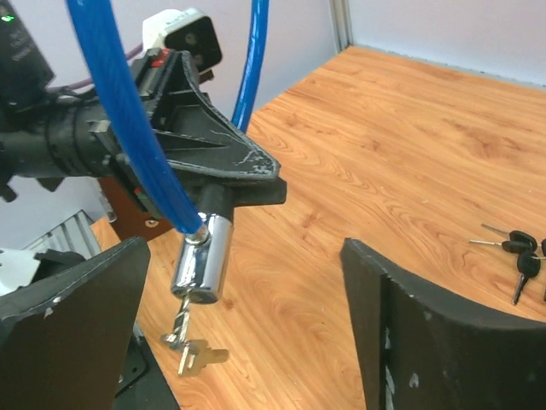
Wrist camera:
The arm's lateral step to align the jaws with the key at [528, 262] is 0.30 m right.
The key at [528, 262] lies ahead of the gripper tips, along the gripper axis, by 0.12 m.
